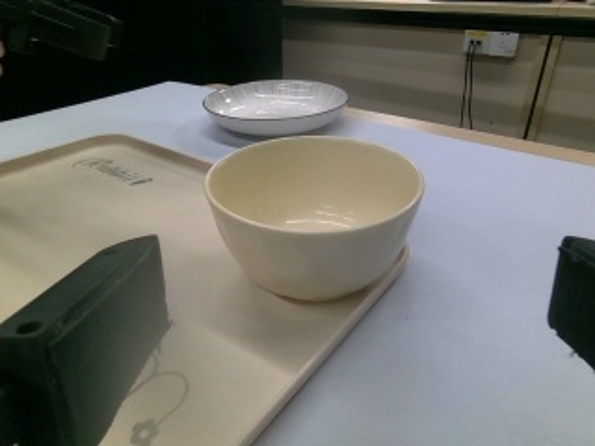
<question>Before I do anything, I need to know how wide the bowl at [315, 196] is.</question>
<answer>Roughly 10.1 cm.</answer>
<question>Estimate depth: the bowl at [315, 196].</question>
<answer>Roughly 29.5 cm.</answer>
